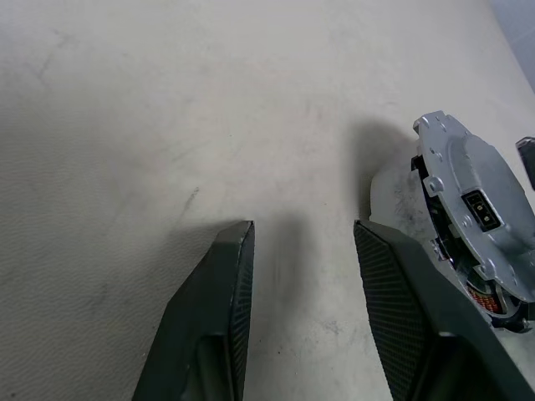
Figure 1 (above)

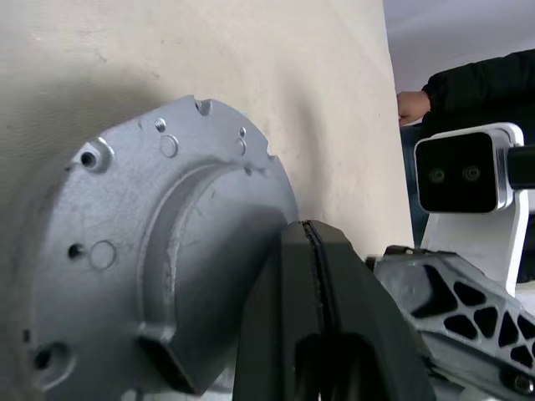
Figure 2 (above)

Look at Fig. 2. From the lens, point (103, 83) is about ten centimetres away.
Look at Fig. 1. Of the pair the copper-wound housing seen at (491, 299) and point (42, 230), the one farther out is the copper-wound housing seen at (491, 299).
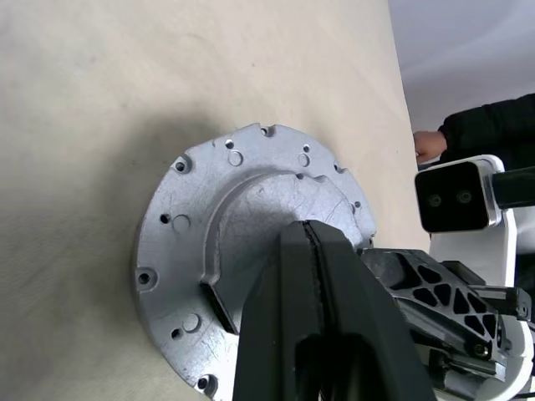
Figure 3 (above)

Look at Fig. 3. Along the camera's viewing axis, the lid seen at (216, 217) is ten centimetres out.
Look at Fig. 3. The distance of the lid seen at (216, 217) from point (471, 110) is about ninety-seven centimetres.
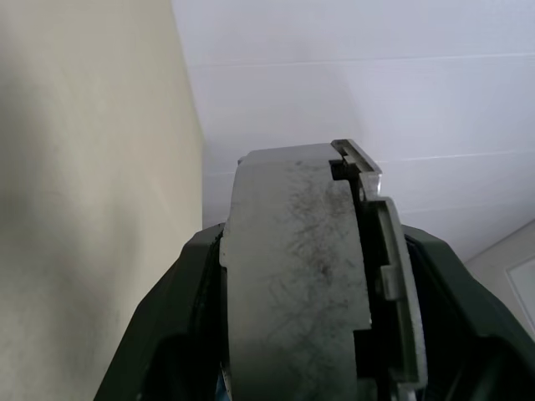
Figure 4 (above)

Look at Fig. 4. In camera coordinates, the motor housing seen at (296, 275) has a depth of seven centimetres.
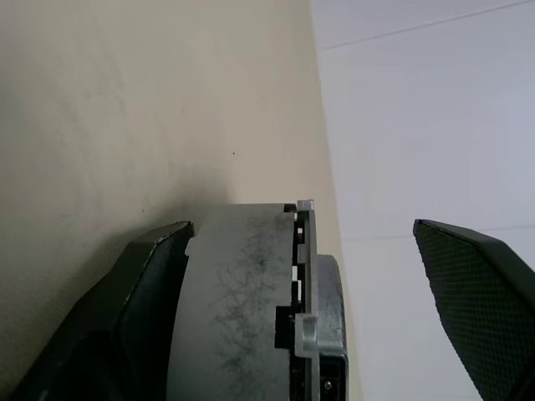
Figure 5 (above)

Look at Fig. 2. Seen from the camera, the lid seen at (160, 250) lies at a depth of seven centimetres.
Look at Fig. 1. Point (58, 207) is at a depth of eight centimetres.
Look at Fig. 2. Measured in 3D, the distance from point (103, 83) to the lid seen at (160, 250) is six centimetres.
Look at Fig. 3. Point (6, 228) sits nine centimetres from the camera.
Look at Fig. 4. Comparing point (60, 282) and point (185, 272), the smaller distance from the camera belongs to point (185, 272).
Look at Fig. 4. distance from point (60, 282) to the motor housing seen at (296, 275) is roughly twelve centimetres
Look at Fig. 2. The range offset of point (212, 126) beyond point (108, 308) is three centimetres.
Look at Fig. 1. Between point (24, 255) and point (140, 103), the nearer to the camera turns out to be point (24, 255).
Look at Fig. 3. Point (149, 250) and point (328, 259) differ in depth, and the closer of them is point (328, 259).
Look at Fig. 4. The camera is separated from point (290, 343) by six centimetres.
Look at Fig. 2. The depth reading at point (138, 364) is seven centimetres.
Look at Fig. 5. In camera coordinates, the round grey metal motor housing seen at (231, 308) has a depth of seven centimetres.
